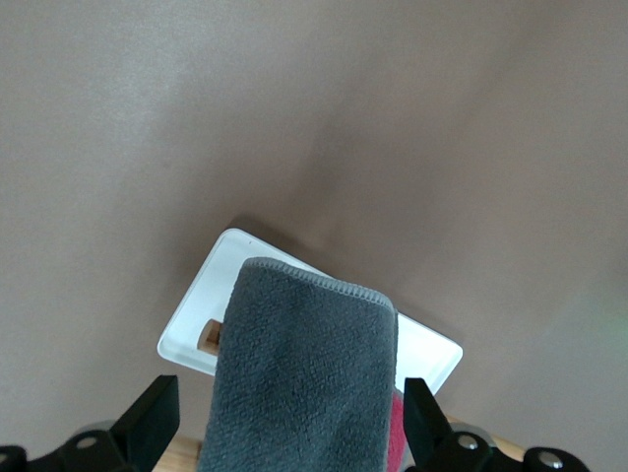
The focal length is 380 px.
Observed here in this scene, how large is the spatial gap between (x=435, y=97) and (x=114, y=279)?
10.05 inches

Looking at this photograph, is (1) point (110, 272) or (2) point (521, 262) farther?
(2) point (521, 262)

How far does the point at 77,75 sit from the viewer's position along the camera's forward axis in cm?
21.5

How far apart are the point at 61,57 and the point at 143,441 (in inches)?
8.11

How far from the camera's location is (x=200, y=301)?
266mm

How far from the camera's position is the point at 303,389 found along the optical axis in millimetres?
156

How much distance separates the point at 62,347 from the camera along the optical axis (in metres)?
0.26

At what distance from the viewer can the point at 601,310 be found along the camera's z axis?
1.267 ft

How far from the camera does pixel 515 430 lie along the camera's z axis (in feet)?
1.33

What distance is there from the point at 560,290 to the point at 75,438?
39.8 centimetres

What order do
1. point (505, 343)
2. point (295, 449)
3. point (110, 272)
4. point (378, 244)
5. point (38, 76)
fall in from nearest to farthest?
point (295, 449) → point (38, 76) → point (110, 272) → point (378, 244) → point (505, 343)

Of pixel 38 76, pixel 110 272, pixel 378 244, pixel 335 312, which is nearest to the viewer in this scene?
pixel 335 312

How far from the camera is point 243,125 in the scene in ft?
0.81

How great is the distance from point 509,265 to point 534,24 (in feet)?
0.63

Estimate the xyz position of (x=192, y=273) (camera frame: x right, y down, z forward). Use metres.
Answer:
(-0.084, 0.026, 0.264)

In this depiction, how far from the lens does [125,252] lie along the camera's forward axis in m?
0.25

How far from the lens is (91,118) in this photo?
223 mm

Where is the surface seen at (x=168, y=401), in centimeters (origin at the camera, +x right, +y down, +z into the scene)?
(-5.4, 6.1, 14.0)

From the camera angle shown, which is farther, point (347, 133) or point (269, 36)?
point (347, 133)

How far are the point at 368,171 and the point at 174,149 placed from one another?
13.3 cm

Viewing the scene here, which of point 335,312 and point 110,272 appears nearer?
point 335,312

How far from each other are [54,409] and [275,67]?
0.28 metres

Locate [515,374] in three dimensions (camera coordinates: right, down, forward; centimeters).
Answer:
(20.4, 14.1, 38.1)
